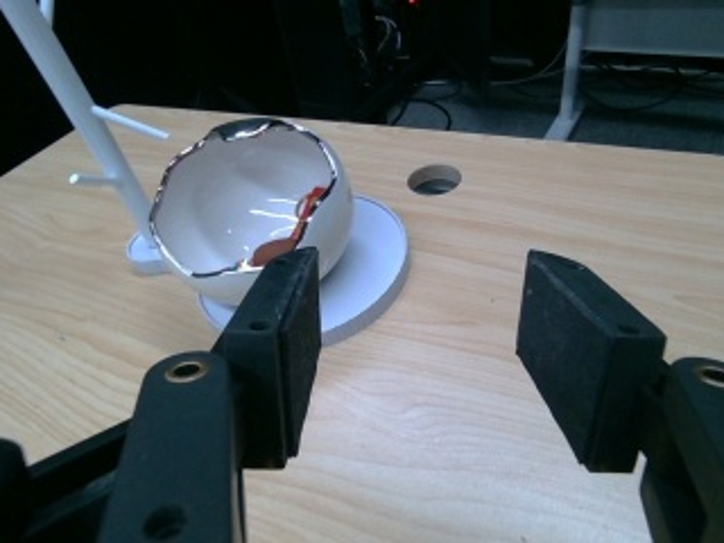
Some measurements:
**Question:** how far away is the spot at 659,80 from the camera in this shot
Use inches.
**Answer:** I'd say 68.3in.

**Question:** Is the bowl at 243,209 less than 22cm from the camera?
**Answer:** no

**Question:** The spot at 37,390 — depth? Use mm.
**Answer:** Roughly 364mm.

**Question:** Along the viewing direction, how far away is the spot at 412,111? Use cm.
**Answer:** It's 187.3cm away.

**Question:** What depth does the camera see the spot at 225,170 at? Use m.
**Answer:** Somewhere near 0.384m.

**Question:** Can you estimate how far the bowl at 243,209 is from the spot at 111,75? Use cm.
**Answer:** Best guess: 119.6cm.

